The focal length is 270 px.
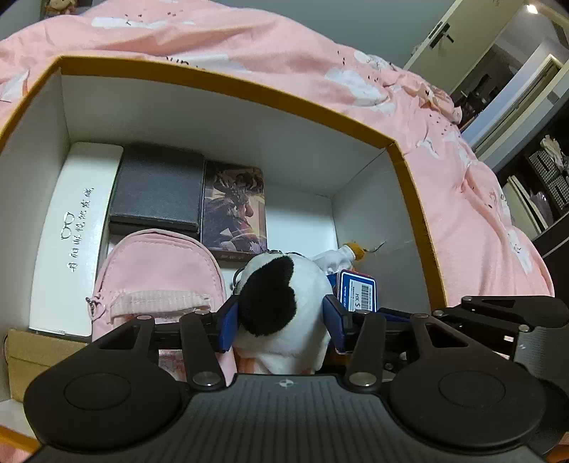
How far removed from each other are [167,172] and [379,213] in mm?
194

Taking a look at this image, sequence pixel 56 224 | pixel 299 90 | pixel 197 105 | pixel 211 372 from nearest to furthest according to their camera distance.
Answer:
1. pixel 211 372
2. pixel 56 224
3. pixel 197 105
4. pixel 299 90

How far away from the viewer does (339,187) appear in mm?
298

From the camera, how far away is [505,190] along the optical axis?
50.64 inches

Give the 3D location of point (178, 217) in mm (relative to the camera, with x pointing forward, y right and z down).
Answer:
(172, -71, -13)

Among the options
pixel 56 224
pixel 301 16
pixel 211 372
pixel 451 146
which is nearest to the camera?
pixel 211 372

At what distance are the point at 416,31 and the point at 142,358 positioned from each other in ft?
7.194

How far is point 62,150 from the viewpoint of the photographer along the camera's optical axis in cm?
14.6

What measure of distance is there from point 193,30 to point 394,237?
1.421 ft

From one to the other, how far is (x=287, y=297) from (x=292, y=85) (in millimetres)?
344

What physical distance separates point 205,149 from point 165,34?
10.87 inches

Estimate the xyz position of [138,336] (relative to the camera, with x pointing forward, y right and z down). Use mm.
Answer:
(75, -48, 33)

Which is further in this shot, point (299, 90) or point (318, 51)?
point (318, 51)

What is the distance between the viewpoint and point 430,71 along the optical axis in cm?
144.5

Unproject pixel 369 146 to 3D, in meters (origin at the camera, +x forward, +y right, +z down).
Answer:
(0.244, 0.088, -0.090)

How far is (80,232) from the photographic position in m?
0.137

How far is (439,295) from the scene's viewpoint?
0.176 meters

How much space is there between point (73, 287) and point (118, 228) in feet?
0.189

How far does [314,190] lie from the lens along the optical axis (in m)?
0.297

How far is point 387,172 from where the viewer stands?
9.41 inches

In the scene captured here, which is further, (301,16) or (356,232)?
(301,16)

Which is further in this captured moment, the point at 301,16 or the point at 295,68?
the point at 301,16

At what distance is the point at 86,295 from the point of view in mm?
126
